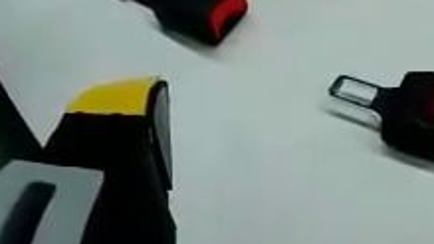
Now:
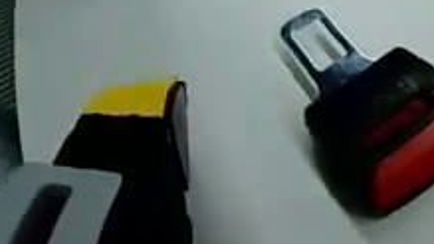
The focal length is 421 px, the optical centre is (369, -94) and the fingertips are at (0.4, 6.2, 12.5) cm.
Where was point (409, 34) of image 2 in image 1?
[401, 70]
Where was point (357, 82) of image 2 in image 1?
[402, 89]
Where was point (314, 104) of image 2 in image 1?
[381, 122]
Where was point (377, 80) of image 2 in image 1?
[414, 86]
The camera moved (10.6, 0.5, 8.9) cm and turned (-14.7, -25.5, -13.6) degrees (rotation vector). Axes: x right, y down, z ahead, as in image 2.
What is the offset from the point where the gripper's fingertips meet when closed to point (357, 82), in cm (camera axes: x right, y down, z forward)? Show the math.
Same point in image 1: (402, 89)
Lens distortion: significant, but it mostly cancels in the depth
With the camera's turn undone = (402, 89) rotated by (14.7, 25.5, 13.6) degrees = (563, 10)
Shift in x = 563 - 357 = 206 px
Pixels from centre = 563 - 369 = 194 px
Depth = (focal length · move right - pixels from centre · move ahead) / shift = (421 · 10.6 - 194 · 8.9) / 206 = (4462.6 - 1726.6) / 206 = 2736 / 206 = 13.3 cm
Right of the camera ≈ -0.4 cm
Down from the camera ≈ 5.9 cm
Offset = (right, down, depth) - fingertips = (-0.4, 5.9, 13.3) - (0.4, 6.2, 12.5) = (-0.8, -0.3, 0.8) cm
Between the fingers? maybe
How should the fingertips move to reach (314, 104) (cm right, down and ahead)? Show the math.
Same point in image 1: (381, 122)
Lens distortion: significant, but it mostly cancels in the depth
With the camera's turn undone = (381, 122) rotated by (14.7, 25.5, 13.6) degrees = (531, 30)
Shift in x = 531 - 314 = 217 px
Pixels from centre = 531 - 369 = 162 px
Depth = (focal length · move right - pixels from centre · move ahead) / shift = (421 · 10.6 - 162 · 8.9) / 217 = (4462.6 - 1441.8) / 217 = 3020.8 / 217 = 13.9 cm
Right of the camera ≈ -2.0 cm
Down from the camera ≈ 7.1 cm
Offset = (right, down, depth) - fingertips = (-2.0, 7.1, 13.9) - (0.4, 6.2, 12.5) = (-2.4, 0.9, 1.4) cm
Between the fingers? maybe
